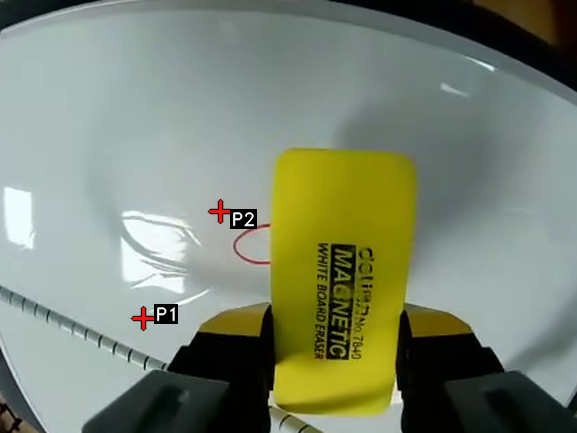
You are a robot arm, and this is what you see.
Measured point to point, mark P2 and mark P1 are 10.8 cm apart.
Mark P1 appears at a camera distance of 19.3 cm.
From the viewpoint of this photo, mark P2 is 18.0 cm away.
